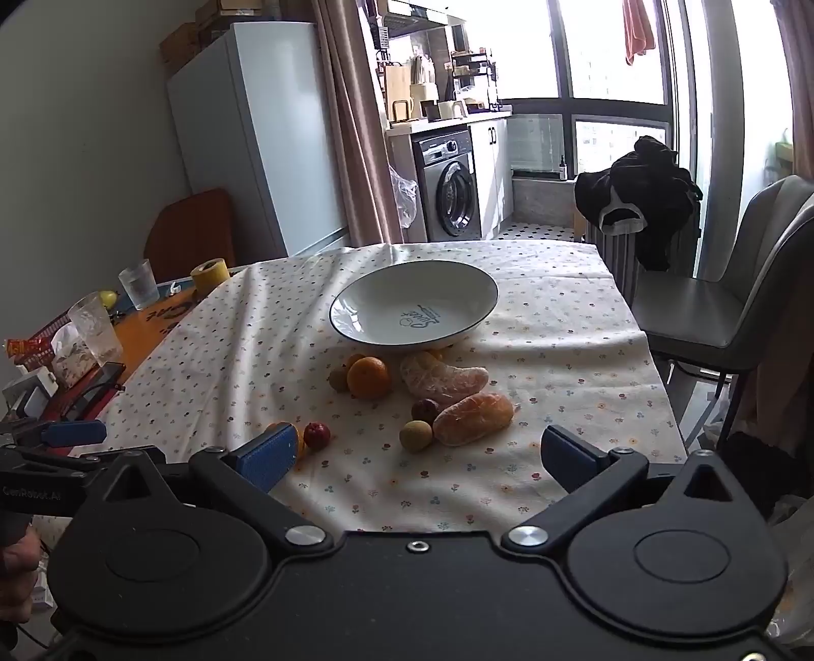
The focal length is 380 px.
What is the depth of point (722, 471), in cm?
6.2
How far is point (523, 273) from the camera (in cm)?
55.3
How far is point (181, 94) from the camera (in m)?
1.034
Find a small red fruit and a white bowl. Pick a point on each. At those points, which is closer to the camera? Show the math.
Small red fruit: pixel (318, 434), depth ≈ 32.5 cm
White bowl: pixel (411, 306), depth ≈ 51.0 cm
Compare the depths: 32.5 < 51.0
Answer: small red fruit
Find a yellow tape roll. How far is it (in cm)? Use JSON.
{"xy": [213, 271], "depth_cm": 69.0}
